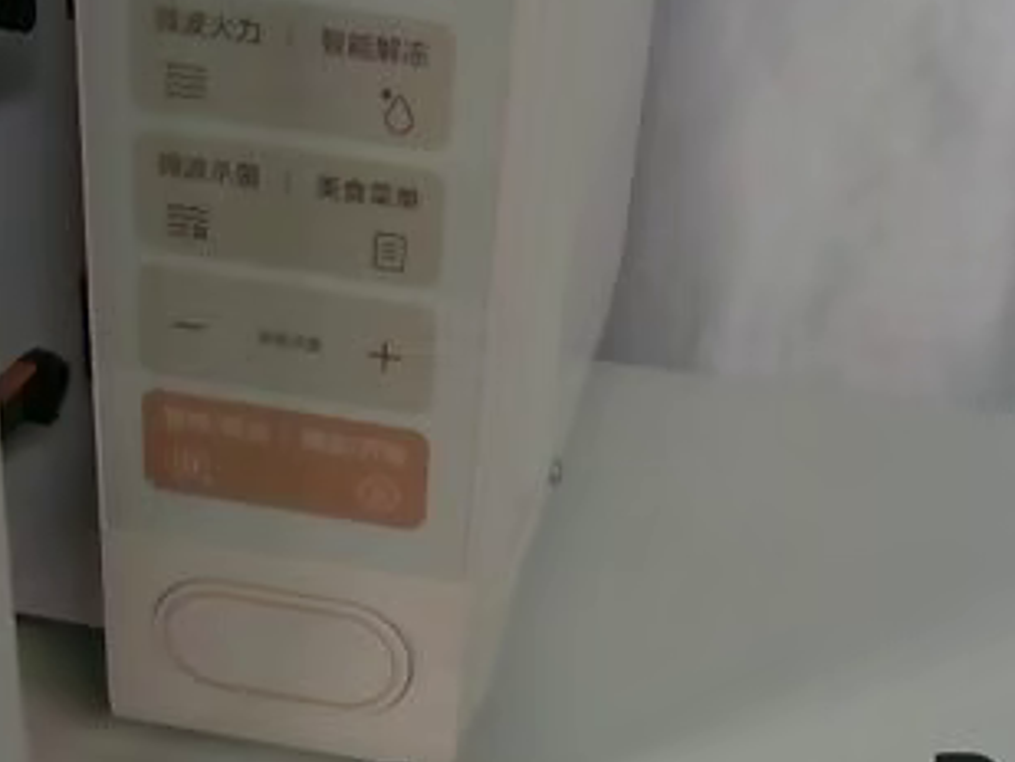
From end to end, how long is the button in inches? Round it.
2
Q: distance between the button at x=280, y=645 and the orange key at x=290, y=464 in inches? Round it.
2
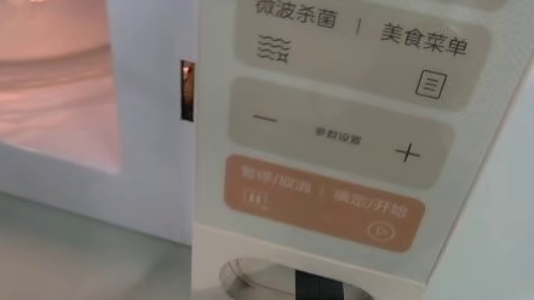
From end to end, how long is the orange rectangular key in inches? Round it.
2
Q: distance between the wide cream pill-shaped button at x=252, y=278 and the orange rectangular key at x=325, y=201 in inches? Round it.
2
